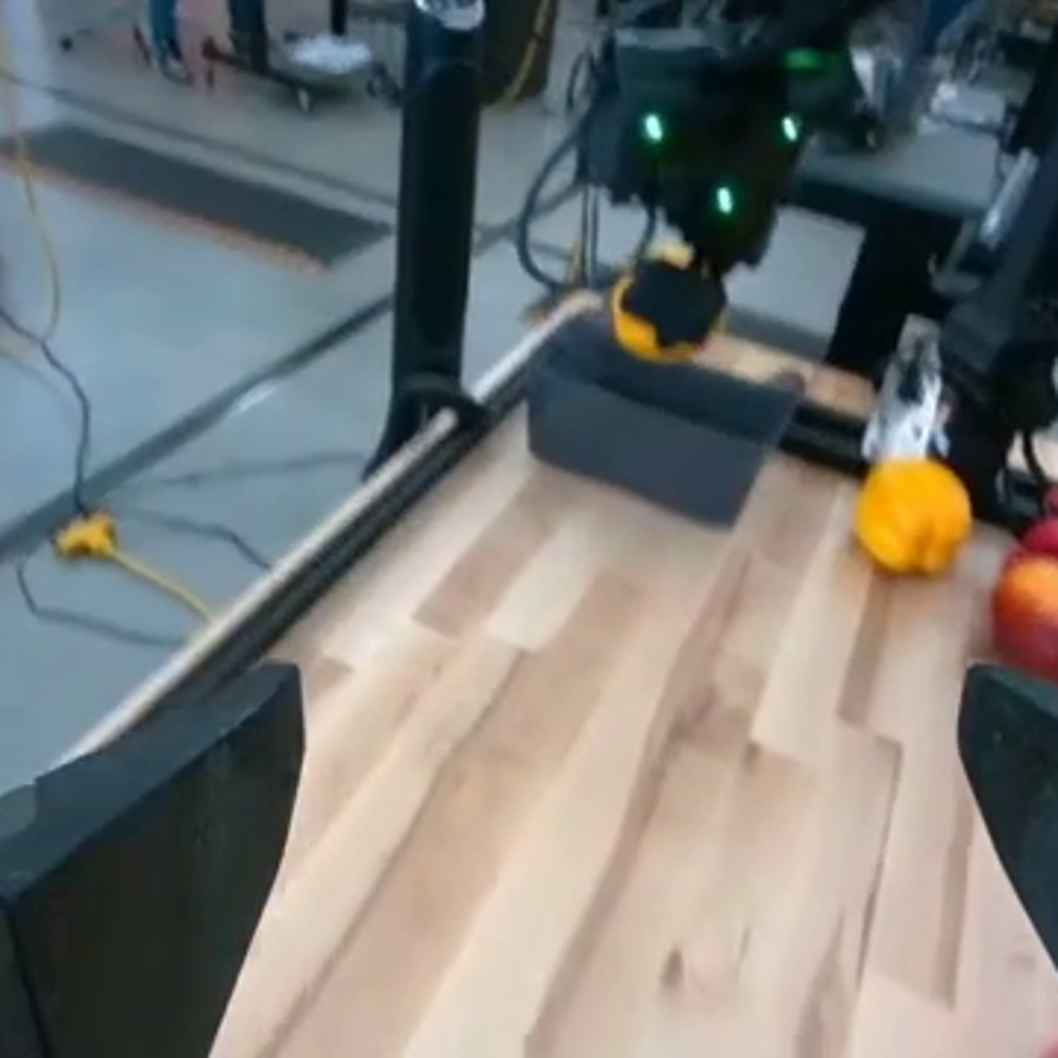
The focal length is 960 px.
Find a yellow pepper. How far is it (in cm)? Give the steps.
Position in the image: (912, 527)
Edge pixels: (856, 515), (971, 515)
Span in pixels = 971 - 856 = 115 px
Real span ~ 7.8 cm
Distance = focal length * real span / span in pixels = 960 * 7.8 / 115 = 65.1 cm
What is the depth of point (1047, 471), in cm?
83.0
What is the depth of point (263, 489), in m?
2.026
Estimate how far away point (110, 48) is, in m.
4.278
